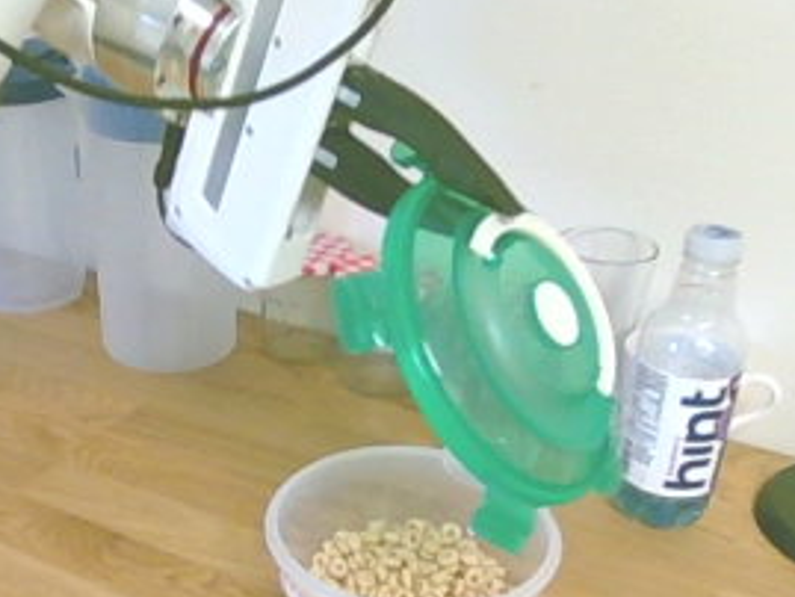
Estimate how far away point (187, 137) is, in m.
0.58
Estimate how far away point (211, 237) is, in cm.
58.5
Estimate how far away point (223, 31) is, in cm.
53.5
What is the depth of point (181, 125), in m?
0.59
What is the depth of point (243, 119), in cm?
55.1
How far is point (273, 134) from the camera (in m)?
0.54
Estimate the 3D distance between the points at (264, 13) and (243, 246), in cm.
11.1
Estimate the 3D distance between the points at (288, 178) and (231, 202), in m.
0.04
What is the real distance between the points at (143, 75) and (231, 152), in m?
0.06
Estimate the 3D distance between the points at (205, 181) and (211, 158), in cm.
1.3
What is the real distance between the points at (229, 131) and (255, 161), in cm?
2.3
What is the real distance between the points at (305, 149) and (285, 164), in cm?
1.3
